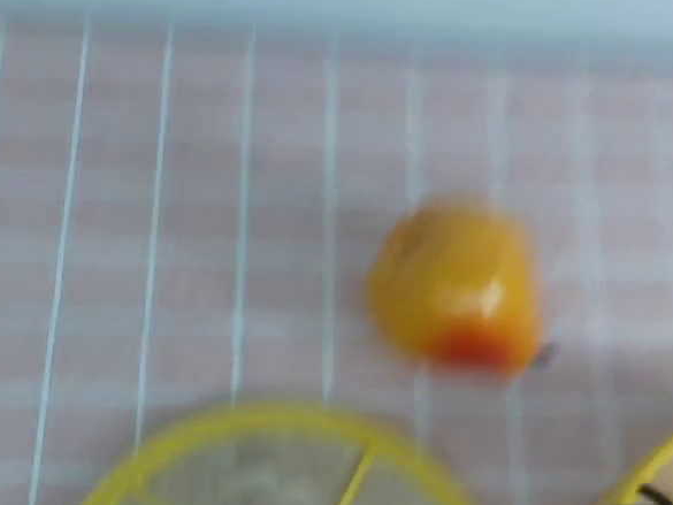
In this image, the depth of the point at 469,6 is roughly 63.5cm.
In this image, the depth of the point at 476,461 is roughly 52.5cm.
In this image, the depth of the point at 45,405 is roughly 51.6cm.
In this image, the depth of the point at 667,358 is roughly 56.2cm.
